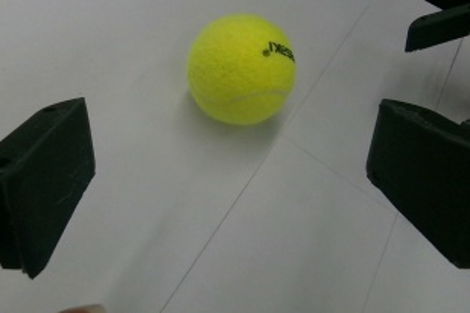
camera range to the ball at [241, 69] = 7 in
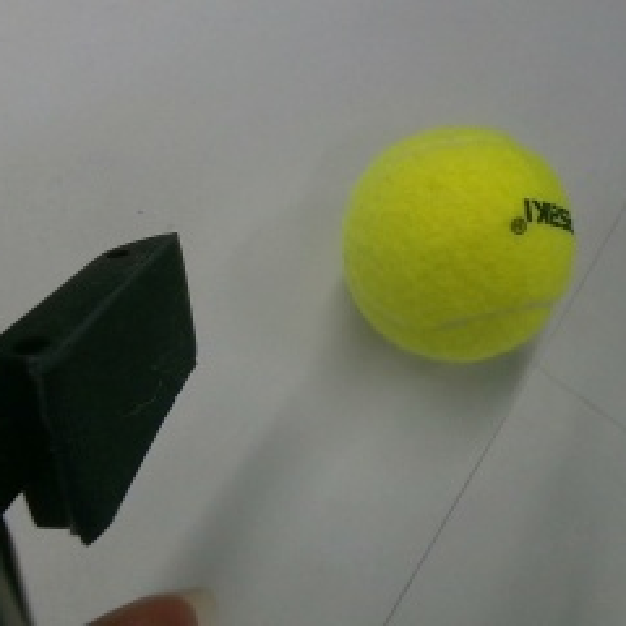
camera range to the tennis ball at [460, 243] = 5 in
